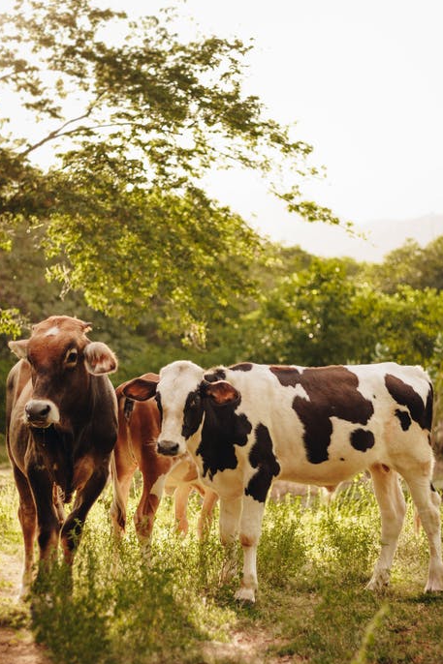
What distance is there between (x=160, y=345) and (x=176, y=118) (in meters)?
18.2

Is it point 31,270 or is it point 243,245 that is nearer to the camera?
point 243,245

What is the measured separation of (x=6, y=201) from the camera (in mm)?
11668

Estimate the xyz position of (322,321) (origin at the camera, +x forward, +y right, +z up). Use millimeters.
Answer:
(18594, 2232, 225)

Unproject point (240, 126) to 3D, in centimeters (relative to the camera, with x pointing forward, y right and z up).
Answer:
(1223, 28, 299)

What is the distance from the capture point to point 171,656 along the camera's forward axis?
5355 millimetres

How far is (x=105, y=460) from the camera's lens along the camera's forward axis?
6765 mm

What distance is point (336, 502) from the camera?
1070 cm

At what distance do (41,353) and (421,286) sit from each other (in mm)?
33522

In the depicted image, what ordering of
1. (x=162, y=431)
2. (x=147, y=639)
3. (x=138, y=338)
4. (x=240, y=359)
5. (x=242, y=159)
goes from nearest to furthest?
(x=147, y=639) → (x=162, y=431) → (x=242, y=159) → (x=240, y=359) → (x=138, y=338)

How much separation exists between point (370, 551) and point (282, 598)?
4.95 feet

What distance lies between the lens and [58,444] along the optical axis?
6476mm

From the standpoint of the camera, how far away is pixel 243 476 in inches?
285

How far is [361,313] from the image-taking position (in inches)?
756

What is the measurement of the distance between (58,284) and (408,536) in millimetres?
17690

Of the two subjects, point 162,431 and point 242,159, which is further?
point 242,159

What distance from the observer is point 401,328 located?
19.7m

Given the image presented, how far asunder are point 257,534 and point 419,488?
166 centimetres

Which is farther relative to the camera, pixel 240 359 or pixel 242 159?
pixel 240 359

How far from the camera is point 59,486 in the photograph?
6645 mm

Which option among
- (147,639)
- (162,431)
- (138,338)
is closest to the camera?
(147,639)

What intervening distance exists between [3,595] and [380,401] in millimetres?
3634

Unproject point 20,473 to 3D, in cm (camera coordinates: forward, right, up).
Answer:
(731, -174, -123)
